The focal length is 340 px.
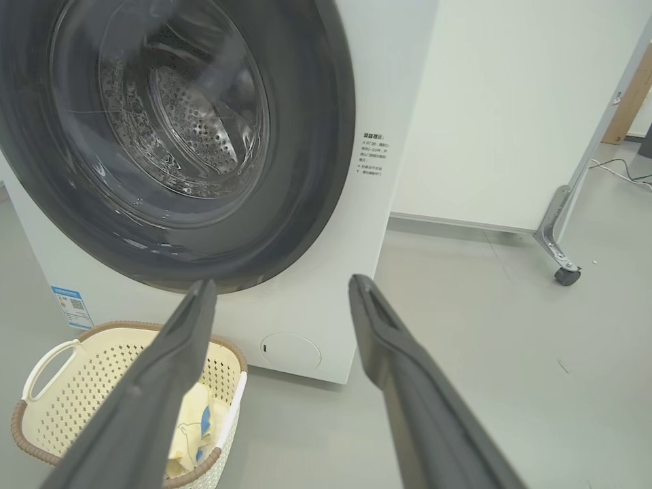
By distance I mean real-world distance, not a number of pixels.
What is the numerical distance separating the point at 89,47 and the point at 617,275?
52.84 inches

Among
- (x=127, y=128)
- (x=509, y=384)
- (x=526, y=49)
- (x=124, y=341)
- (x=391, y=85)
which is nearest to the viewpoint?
(x=391, y=85)

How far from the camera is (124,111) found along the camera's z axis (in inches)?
16.15

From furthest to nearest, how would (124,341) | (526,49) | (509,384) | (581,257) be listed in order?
(581,257), (526,49), (509,384), (124,341)

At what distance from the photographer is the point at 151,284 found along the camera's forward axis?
1.547 feet

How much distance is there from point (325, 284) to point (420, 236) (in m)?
0.712

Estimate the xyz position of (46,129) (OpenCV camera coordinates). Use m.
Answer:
(-0.356, -0.148, 0.388)

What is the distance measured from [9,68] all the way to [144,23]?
174mm

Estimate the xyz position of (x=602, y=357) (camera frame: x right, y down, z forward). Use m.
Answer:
(0.580, 0.238, 0.769)

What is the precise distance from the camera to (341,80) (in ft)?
0.997

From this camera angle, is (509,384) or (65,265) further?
(509,384)

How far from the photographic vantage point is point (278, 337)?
0.549 m

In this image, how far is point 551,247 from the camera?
102.5 centimetres

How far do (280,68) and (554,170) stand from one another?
943 millimetres

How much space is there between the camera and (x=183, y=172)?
45.5 cm

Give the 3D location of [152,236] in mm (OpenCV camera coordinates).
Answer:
(-238, -11, 441)

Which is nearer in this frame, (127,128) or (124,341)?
(127,128)

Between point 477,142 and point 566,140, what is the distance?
0.740 feet

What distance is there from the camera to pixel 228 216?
0.429m

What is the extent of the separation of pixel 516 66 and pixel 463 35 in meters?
0.153

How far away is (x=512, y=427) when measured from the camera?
0.604m

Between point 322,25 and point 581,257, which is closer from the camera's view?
point 322,25

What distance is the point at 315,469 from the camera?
498 millimetres
